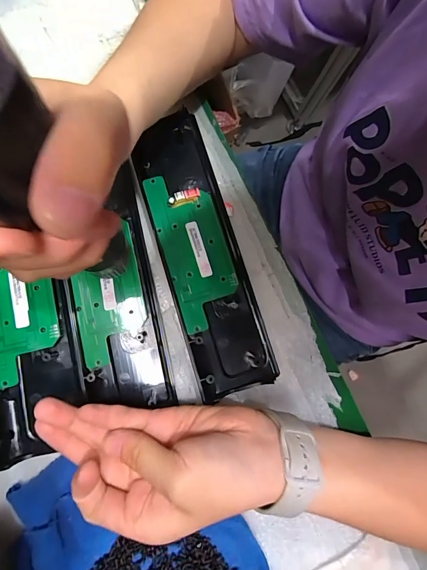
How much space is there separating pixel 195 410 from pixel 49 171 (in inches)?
7.42

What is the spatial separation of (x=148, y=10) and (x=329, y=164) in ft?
0.644

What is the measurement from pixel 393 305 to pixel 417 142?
0.141 meters

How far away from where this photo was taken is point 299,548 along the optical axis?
0.940ft

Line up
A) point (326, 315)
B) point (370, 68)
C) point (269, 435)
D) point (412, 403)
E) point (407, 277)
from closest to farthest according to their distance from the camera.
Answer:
point (269, 435), point (370, 68), point (407, 277), point (326, 315), point (412, 403)

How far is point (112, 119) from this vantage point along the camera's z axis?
0.107 meters

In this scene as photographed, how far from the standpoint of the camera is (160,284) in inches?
11.37

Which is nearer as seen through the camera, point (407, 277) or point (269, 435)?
point (269, 435)

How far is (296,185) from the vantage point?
0.457 m

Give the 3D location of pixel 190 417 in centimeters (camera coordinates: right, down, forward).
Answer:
(-1.5, 8.8, 23.0)

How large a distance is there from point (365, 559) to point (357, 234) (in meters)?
0.263

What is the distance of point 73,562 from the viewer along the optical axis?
0.834ft

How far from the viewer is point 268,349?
289 millimetres

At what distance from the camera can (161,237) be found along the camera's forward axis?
11.05 inches

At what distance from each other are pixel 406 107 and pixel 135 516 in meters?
0.307

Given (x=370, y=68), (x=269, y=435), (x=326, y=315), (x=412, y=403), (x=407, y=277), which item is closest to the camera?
(x=269, y=435)

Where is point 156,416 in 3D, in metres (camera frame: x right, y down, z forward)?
(-0.039, 0.087, 0.231)

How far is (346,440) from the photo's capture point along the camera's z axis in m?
0.254

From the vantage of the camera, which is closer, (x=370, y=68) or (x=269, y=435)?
(x=269, y=435)

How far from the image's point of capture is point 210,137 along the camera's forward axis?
12.25 inches

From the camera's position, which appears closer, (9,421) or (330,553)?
(9,421)

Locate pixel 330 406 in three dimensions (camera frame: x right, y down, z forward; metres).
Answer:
(0.100, 0.103, 0.300)

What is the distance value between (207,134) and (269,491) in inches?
11.25
